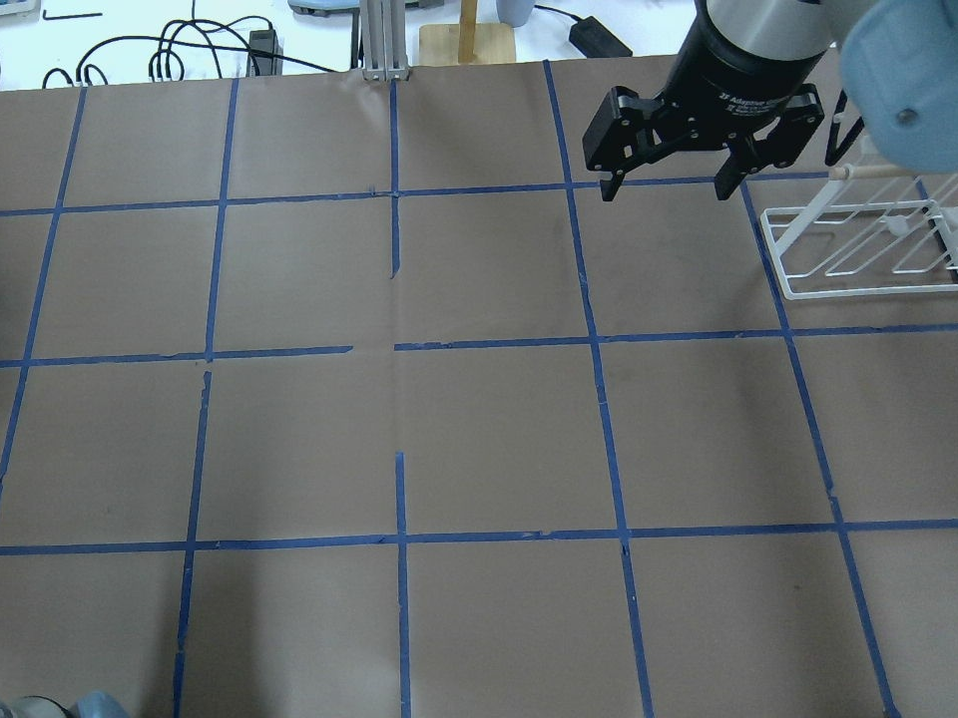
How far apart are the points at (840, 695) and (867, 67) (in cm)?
67.9
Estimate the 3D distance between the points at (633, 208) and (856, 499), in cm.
44.1
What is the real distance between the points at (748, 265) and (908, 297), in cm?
19.0
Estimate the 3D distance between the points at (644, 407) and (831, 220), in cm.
37.3
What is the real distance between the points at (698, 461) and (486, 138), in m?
0.532
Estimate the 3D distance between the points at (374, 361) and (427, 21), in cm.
69.7
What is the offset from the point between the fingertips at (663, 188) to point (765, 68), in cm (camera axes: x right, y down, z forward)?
-1.1, -2.6, -17.1
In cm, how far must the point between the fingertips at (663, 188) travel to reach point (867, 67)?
29.3
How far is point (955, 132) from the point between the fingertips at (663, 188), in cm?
30.5
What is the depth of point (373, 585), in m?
0.766
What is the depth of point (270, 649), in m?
0.746
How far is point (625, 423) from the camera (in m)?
0.829
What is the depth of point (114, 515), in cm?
81.2
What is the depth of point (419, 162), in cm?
100.0
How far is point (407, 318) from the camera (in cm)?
90.0
